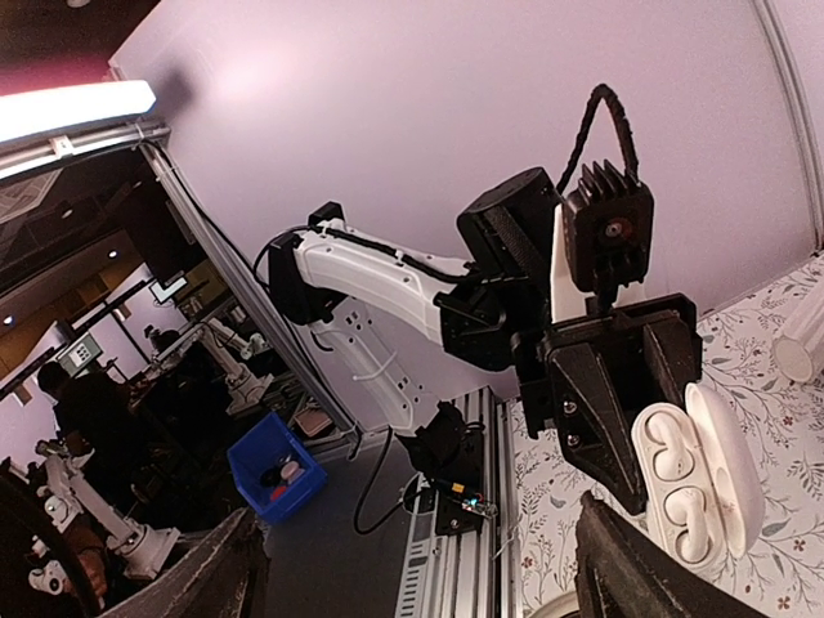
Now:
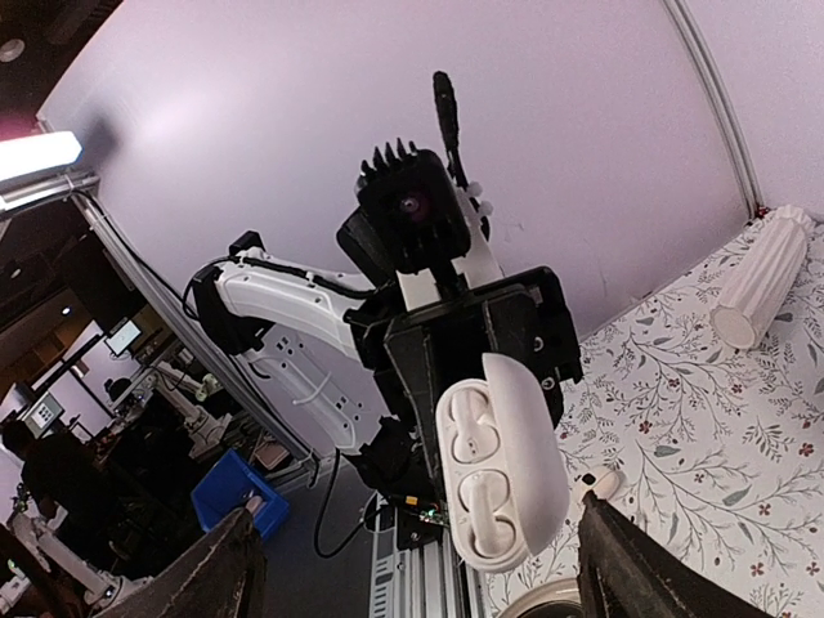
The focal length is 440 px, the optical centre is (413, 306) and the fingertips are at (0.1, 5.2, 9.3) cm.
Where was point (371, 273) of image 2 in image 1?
[484, 264]
